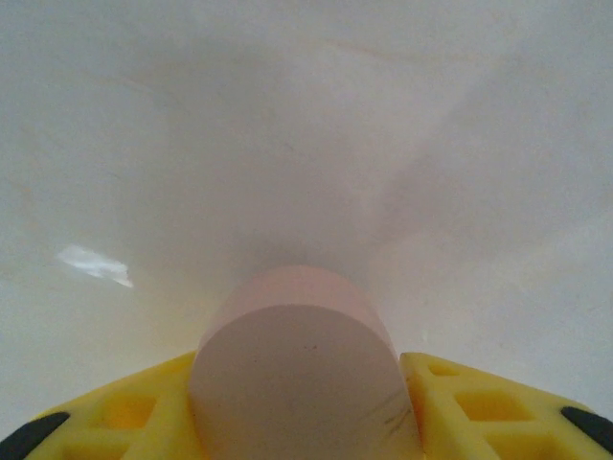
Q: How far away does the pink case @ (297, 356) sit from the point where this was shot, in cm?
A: 6.6 cm
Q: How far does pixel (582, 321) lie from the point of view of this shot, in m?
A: 0.131 m
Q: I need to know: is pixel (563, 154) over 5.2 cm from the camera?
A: yes
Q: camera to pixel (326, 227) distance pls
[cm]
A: 9.8 cm
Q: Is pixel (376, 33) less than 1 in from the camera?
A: no
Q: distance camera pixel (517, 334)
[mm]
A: 126 mm
